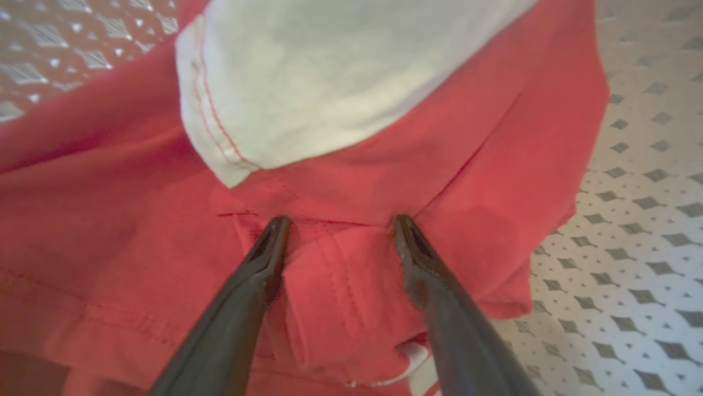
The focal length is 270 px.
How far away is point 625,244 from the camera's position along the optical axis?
0.355 ft

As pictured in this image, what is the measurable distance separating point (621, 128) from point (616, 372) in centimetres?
9.7

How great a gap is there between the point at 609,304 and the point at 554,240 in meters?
0.035

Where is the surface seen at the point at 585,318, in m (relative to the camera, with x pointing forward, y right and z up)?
(0.110, 0.103, -0.056)

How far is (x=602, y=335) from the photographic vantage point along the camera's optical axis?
103 millimetres

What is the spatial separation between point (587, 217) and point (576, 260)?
21 millimetres

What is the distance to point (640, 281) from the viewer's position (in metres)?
0.099

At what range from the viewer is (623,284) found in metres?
0.104

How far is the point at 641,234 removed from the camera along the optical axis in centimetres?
10.4

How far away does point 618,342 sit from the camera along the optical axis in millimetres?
97

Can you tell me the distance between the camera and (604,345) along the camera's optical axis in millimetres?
100

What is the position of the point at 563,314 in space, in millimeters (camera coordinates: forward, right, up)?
(118, 99, -58)

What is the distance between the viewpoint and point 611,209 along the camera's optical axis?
0.381ft

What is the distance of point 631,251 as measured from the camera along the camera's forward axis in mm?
106

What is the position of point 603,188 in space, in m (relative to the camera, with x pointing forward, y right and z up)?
(0.119, 0.119, 0.000)
